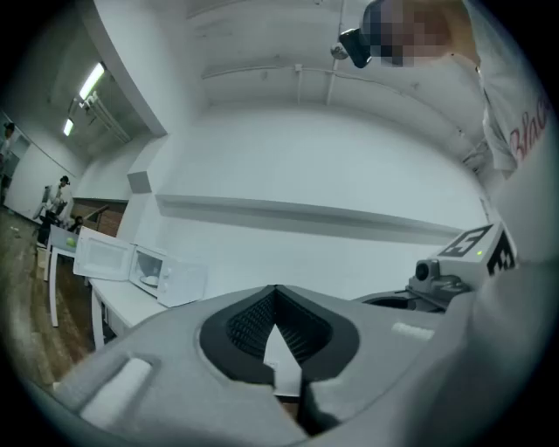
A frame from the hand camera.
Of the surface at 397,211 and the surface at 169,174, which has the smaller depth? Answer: The surface at 397,211.
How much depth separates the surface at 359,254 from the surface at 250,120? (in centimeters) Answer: ~43.8 cm.
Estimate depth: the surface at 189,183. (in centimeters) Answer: ~105.6 cm.
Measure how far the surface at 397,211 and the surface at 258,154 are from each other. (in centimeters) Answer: ~121.2 cm.
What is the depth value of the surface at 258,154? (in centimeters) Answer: ~107.2 cm.
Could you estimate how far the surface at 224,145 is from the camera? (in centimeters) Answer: ~118.1 cm.
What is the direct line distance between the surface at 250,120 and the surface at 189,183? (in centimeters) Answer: ~100.3 cm.
